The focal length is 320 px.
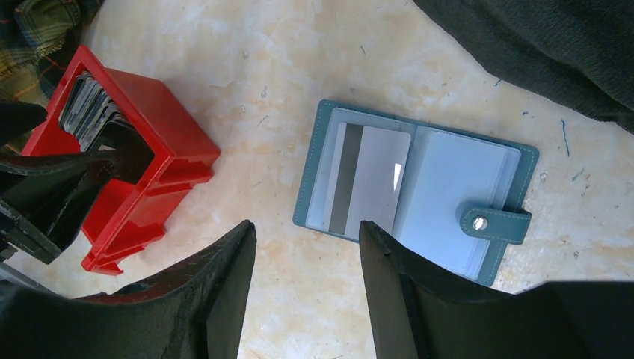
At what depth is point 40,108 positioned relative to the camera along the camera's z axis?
0.245m

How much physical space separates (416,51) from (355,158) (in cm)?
9.1

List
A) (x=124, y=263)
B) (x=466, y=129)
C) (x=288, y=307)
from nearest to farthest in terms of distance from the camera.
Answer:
(x=466, y=129)
(x=288, y=307)
(x=124, y=263)

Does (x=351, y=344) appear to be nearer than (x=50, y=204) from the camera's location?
No

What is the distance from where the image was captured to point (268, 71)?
0.279m

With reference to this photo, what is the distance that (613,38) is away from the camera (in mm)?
132

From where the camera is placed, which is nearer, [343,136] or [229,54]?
[343,136]

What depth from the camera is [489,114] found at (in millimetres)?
225

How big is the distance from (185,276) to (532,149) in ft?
0.745

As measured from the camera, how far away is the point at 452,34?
0.700 feet

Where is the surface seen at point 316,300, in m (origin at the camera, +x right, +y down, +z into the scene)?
(-0.001, 0.105, 0.287)

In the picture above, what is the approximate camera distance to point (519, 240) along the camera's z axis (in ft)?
0.693

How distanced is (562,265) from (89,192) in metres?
0.331

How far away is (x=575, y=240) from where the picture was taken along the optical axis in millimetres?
215

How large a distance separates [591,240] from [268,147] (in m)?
0.248

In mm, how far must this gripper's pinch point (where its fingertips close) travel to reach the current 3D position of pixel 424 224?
121

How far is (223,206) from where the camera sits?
31.0 cm

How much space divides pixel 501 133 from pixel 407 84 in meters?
0.074

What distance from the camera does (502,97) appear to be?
222mm

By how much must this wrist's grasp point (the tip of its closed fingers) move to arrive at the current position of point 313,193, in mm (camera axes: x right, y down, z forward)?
(1, -11, 106)

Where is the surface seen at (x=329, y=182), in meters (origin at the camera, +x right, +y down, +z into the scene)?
(0.009, 0.001, 0.251)

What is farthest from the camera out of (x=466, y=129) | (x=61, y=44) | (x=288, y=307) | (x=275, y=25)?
(x=61, y=44)

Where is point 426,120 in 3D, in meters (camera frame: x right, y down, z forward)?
(0.081, -0.045, 0.240)

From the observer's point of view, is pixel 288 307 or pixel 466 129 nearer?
pixel 466 129

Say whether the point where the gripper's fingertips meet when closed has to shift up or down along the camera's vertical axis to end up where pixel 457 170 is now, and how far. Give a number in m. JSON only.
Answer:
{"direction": "up", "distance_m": 0.028}

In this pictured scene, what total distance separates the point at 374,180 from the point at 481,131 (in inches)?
3.24

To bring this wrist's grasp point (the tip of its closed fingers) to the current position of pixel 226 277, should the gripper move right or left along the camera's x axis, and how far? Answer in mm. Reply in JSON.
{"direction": "left", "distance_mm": 23}
